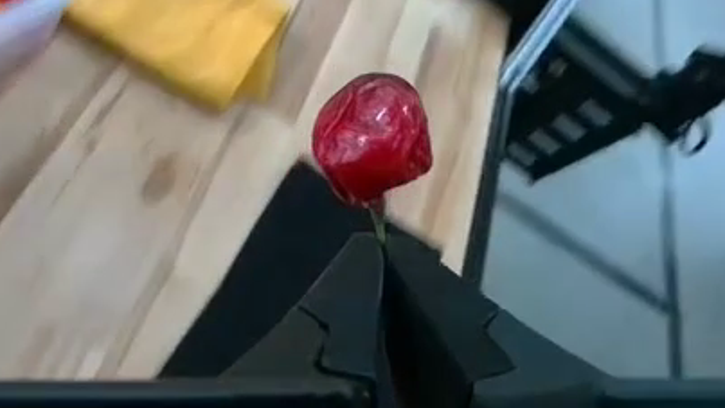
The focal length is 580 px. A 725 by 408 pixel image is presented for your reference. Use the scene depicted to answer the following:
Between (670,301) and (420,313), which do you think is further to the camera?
(670,301)

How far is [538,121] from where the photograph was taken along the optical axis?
0.797 m

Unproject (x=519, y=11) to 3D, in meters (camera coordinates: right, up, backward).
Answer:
(0.183, 0.226, -0.676)

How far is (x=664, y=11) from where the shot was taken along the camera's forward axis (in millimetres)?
3089

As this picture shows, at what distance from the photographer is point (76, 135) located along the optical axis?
36.6 centimetres

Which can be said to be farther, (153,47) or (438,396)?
(153,47)

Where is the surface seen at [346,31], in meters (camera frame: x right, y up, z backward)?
(-0.015, 0.161, -0.535)

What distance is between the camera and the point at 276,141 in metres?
0.449

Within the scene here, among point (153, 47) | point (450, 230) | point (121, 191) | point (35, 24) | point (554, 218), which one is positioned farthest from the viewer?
point (554, 218)

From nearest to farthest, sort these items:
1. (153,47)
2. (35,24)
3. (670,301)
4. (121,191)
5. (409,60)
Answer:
(35,24), (121,191), (153,47), (409,60), (670,301)

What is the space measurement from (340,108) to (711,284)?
2701 millimetres

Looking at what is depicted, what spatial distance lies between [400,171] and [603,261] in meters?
2.147

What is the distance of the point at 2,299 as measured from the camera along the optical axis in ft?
1.035

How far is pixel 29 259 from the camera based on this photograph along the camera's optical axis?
1.078 feet

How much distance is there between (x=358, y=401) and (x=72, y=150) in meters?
0.377

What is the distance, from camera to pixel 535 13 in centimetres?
66.5

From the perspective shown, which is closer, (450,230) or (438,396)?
(438,396)

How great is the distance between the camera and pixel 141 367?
0.344 meters

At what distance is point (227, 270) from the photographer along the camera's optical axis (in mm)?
392

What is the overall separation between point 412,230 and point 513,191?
152.9 centimetres

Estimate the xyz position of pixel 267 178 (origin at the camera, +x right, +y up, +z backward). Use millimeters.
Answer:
(-71, 19, -433)

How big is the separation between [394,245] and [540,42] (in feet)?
1.939

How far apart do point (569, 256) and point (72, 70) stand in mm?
1848
